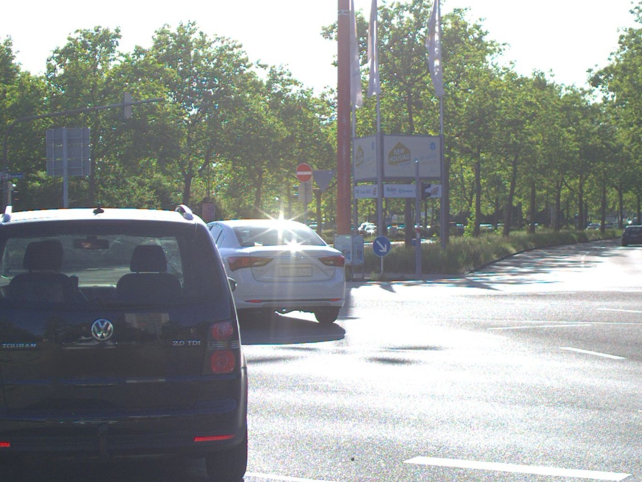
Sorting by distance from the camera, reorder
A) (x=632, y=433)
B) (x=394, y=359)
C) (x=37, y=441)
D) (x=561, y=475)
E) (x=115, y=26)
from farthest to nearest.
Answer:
(x=115, y=26) → (x=394, y=359) → (x=632, y=433) → (x=561, y=475) → (x=37, y=441)

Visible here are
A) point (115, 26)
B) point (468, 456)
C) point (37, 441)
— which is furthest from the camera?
point (115, 26)

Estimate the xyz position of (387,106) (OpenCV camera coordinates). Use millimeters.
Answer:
(2605, -5278, 63011)

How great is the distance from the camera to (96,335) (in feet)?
27.2

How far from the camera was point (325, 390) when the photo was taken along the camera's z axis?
14257 millimetres

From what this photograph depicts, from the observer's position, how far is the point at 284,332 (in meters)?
20.9

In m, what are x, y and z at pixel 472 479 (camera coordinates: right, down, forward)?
(0.91, 1.43, 9.60)

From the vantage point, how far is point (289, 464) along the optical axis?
404 inches

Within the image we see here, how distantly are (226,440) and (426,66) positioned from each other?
52247 millimetres

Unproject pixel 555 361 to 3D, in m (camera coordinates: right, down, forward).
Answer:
(2.49, 1.27, 16.90)

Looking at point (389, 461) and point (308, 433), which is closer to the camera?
point (389, 461)

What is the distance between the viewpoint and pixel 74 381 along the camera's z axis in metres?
8.39

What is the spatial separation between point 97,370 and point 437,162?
1906 inches

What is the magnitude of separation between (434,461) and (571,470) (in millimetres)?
880

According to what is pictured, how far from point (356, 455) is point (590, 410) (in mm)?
2967

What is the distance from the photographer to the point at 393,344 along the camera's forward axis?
19047 millimetres

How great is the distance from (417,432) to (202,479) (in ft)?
9.45

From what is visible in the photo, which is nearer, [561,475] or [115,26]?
[561,475]

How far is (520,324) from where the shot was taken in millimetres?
22342

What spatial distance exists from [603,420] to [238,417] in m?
4.68

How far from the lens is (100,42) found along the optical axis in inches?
3099

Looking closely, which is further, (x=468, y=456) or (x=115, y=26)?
(x=115, y=26)

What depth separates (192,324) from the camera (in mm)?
8354
